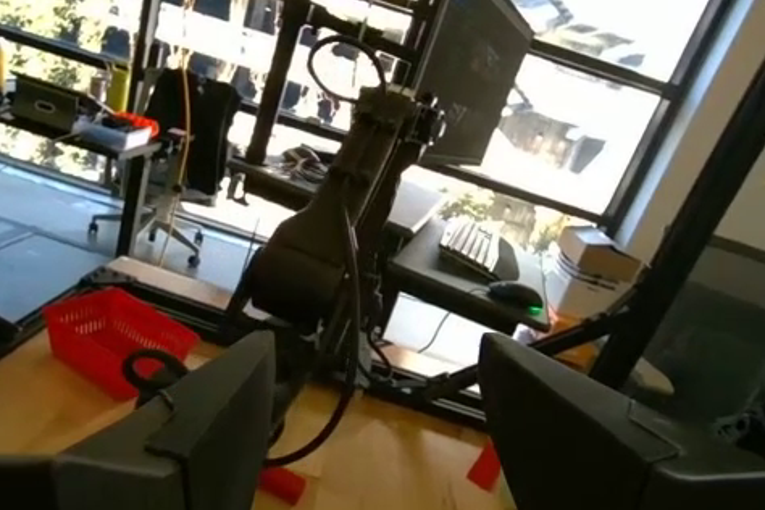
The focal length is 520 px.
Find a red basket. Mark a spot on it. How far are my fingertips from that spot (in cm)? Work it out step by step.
Where the fingertips would meet: pixel (372, 357), depth ≈ 11.0 cm
Red basket: pixel (102, 325), depth ≈ 69.2 cm
Ahead = object depth - fingertip depth = 69.2 - 11.0 = 58.2 cm
Right of the fingertips ≈ -30.6 cm
Down from the fingertips ≈ 5.9 cm
Distance = sqrt(ahead^2 + right^2 + down^2) = sqrt(58.2^2 + (-30.6)^2 + 5.9^2) = 66.0 cm
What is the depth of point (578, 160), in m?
3.387
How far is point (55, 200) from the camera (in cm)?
350.0
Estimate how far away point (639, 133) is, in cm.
328.6
